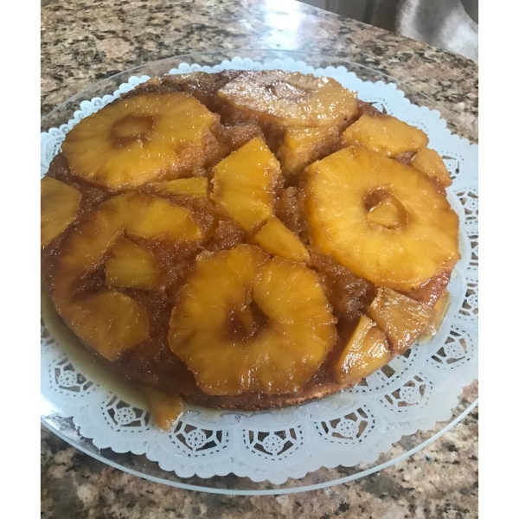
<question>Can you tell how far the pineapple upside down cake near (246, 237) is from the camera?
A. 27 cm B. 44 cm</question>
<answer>B</answer>
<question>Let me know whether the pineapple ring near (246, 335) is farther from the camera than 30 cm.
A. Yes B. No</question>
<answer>A</answer>
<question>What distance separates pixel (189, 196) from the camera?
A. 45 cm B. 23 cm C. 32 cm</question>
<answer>A</answer>
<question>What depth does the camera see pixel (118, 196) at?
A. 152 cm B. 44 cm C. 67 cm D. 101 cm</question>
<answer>B</answer>
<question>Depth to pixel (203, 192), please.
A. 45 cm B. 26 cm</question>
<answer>A</answer>
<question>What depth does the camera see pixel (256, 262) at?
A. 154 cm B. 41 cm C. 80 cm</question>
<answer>B</answer>
